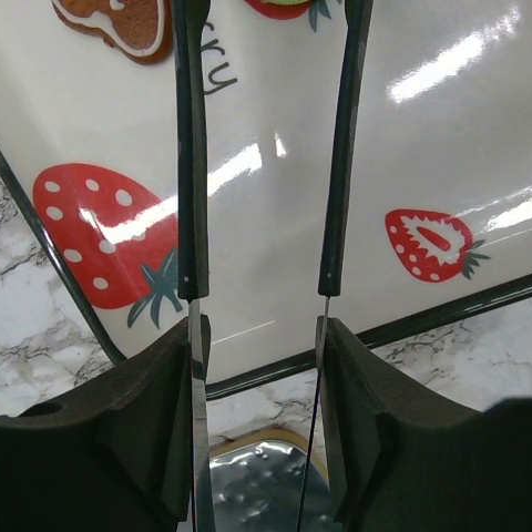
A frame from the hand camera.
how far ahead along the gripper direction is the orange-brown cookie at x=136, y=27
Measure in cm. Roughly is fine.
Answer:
10cm.
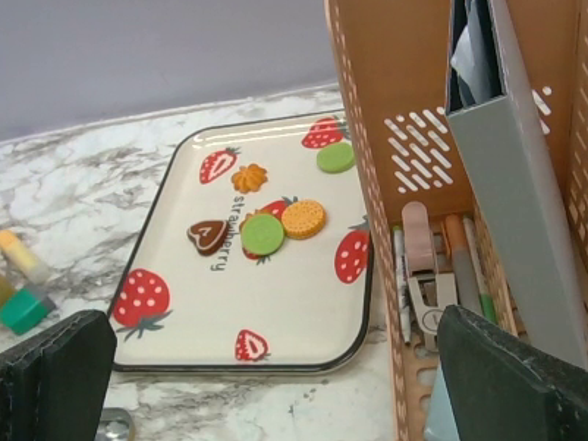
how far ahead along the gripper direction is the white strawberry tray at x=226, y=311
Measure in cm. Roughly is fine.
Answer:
23cm.
